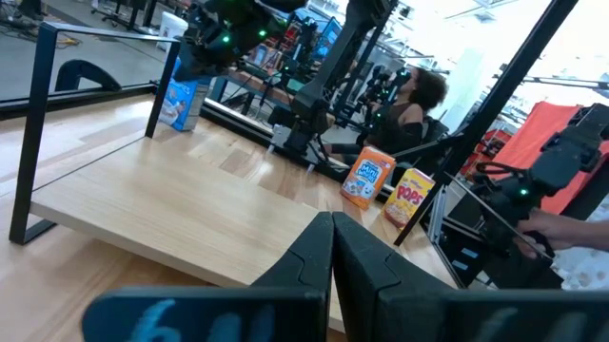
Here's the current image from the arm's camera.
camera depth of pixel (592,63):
136.0 in.
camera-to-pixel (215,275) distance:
10.3 in.
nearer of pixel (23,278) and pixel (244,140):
Pixel (23,278).
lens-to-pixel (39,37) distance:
7.8 in.
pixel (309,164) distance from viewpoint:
29.5 in.
